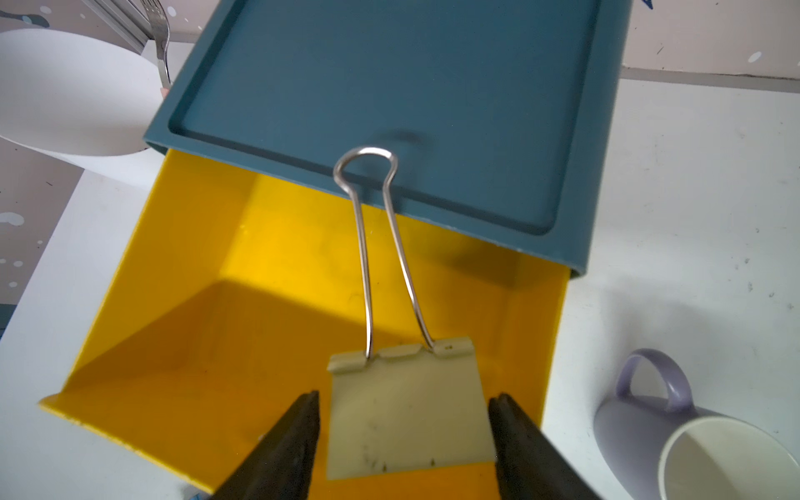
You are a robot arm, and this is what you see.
What's the approach-axis offset to the mug located at column 701, row 469 from the fingertips, in centimeters? Tell me briefly.
Answer:
That'd be 6.1 cm.
With depth held fixed, what translation aligns the gripper with the mug located at column 701, row 469, in centimeters? Reply in plain English.
Answer:
23.1 cm to the right and 15.2 cm down, then it's aligned.
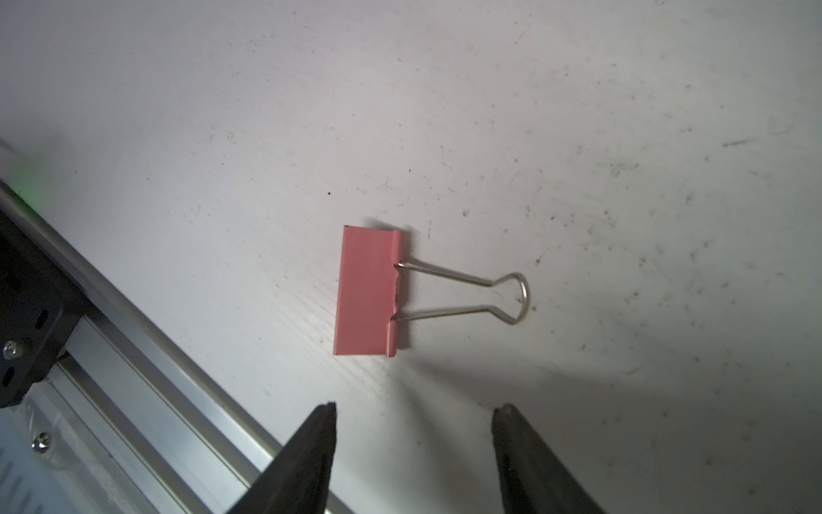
What's the approach-axis offset to the pink binder clip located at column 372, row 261 from the fingertips, in centimeters? Tell me briefly.
Answer:
That'd be 4.8 cm.
With depth held fixed, what translation aligns the gripper with the pink binder clip, in centimeters? Reply in plain English.
Answer:
1.8 cm to the left and 3.0 cm up, then it's aligned.
